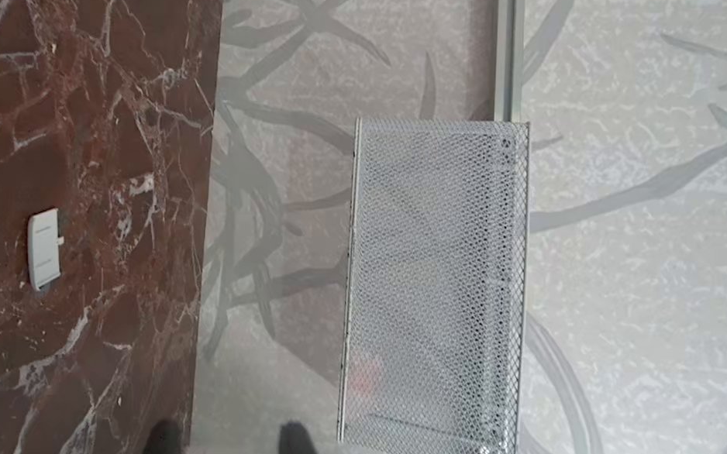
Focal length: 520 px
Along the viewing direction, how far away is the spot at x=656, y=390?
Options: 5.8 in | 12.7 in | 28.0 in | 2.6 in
28.0 in
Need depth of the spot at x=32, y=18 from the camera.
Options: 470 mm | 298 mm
298 mm
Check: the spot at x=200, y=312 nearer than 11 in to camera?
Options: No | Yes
No
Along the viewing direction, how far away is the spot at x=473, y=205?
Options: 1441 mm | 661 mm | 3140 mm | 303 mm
661 mm
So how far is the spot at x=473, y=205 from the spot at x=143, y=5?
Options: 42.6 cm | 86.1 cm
42.6 cm
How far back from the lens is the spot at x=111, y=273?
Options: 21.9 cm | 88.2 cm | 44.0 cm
44.0 cm
